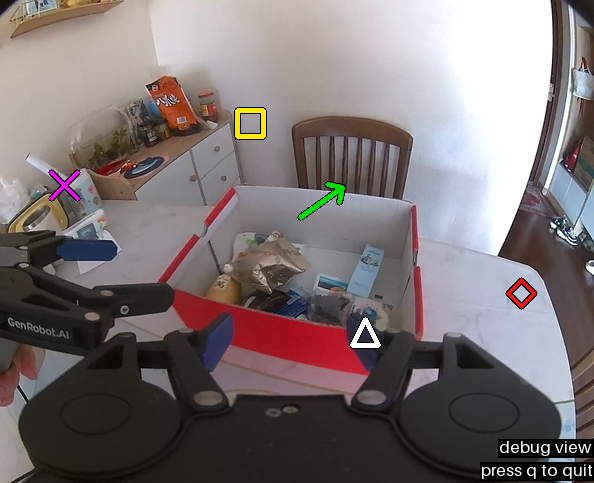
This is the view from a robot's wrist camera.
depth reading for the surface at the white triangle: 10 centimeters.
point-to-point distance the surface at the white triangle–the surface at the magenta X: 83 centimeters.
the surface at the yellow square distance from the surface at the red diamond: 112 centimeters.
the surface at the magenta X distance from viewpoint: 56 centimeters.
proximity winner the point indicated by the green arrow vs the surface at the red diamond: The surface at the red diamond.
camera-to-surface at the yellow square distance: 109 centimeters.
